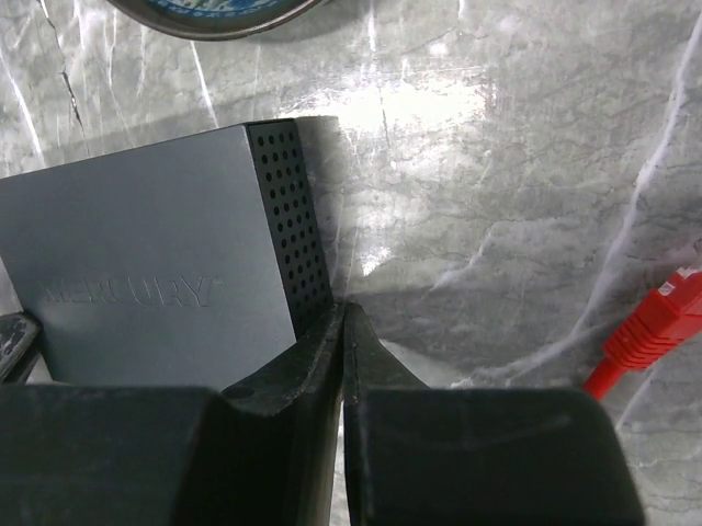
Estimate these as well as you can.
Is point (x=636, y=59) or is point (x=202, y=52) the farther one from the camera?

Point (x=202, y=52)

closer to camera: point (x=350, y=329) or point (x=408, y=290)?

Point (x=350, y=329)

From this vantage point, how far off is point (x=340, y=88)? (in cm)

Roughly 12.6 centimeters

